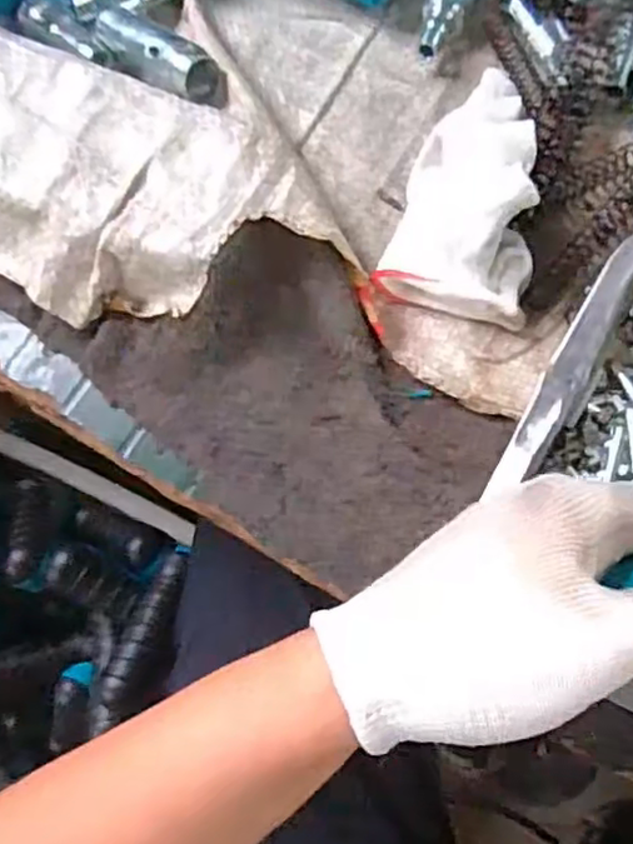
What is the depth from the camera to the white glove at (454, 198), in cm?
33.9
